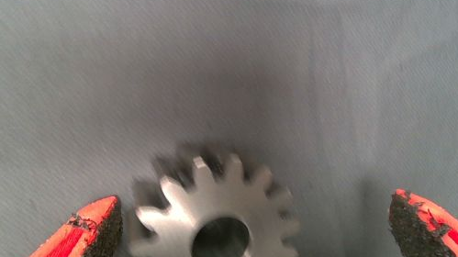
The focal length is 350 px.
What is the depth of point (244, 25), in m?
0.11
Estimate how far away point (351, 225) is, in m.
0.12
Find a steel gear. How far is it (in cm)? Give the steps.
Pixel: (193, 212)
Edges: (128, 240), (283, 240)
Size in pixels = 283 - 128 = 155 px
Real size ≈ 4.2 cm
Distance = focal length * real size / size in pixels = 350 * 4.2 / 155 = 9.5 cm
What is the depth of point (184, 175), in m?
0.10
